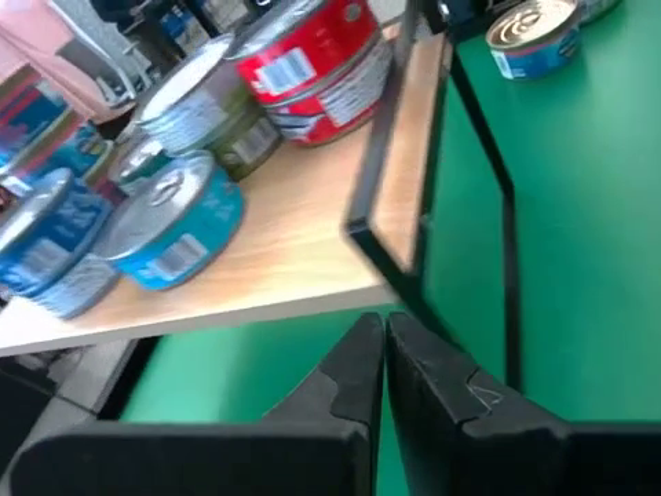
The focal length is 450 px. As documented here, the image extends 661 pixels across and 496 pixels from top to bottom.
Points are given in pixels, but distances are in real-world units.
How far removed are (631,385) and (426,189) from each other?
0.512 feet

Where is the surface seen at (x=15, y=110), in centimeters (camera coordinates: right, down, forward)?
(-23.3, -10.1, 33.4)

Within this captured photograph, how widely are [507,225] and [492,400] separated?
304 millimetres

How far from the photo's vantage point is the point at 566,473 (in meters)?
0.035

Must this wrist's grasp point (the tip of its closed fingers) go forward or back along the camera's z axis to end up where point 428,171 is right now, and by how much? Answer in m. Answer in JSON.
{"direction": "forward", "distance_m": 0.093}

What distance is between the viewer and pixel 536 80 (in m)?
0.440

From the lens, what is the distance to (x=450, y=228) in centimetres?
37.5

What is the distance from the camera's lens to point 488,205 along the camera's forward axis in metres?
0.368

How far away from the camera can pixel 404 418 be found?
8.3 centimetres

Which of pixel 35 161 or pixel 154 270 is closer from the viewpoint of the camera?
pixel 154 270

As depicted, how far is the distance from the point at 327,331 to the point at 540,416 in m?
0.325

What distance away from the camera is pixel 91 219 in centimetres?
29.7

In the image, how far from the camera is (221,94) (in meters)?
0.269

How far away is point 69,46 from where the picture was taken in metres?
4.038

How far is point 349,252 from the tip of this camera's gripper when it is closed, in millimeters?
87

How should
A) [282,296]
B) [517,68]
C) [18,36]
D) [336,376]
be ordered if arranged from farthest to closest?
[18,36] > [517,68] > [282,296] > [336,376]

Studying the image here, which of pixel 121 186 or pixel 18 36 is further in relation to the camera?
pixel 18 36

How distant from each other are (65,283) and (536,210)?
335 millimetres

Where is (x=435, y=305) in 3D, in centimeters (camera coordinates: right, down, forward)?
(7.9, 4.3, 33.2)

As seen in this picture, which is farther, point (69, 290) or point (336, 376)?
point (69, 290)

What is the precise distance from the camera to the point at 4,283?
0.284 m

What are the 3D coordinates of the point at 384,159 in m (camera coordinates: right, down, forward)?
(0.020, -0.033, 0.164)

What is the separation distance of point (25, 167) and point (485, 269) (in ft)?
1.169

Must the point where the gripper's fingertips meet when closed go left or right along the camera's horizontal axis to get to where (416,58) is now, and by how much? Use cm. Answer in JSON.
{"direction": "right", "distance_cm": 4.0}

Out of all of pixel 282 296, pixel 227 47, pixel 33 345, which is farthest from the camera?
pixel 33 345

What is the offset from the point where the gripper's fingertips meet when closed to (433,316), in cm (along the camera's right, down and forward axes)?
(2.7, 0.7, 6.6)

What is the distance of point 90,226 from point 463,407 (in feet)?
0.968
